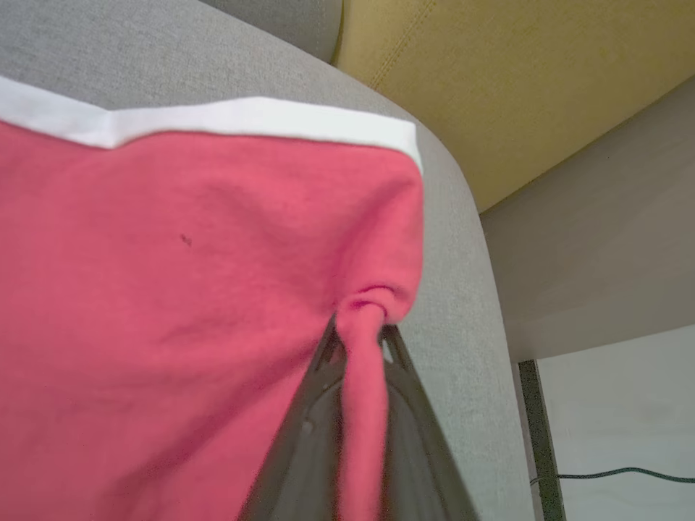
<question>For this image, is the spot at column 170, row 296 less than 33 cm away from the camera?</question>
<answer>Yes</answer>
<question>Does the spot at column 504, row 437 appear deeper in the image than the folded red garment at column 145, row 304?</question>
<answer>Yes</answer>
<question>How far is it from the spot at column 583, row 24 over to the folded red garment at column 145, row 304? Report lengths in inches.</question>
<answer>15.9</answer>
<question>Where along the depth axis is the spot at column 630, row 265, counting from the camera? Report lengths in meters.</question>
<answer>0.400</answer>
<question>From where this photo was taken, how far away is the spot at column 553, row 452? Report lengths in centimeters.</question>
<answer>67.5</answer>
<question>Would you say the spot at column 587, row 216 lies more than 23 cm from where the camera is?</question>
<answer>Yes</answer>
